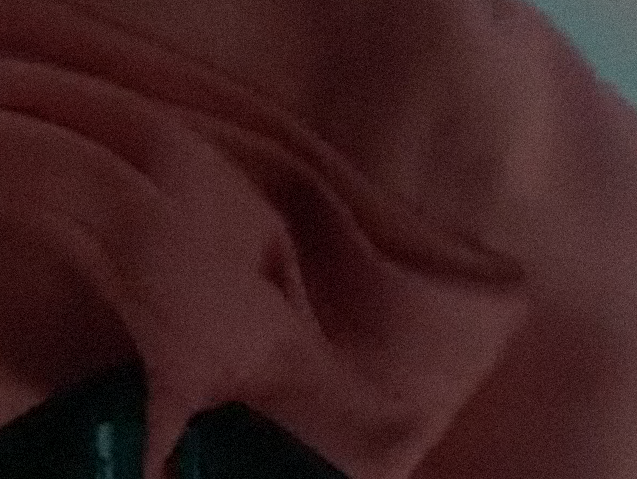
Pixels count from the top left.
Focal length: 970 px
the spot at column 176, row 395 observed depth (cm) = 12.1
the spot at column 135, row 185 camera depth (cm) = 11.2
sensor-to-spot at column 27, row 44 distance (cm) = 10.7
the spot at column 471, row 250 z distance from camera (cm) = 11.9
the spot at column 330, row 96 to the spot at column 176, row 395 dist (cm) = 4.2
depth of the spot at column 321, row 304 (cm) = 12.2
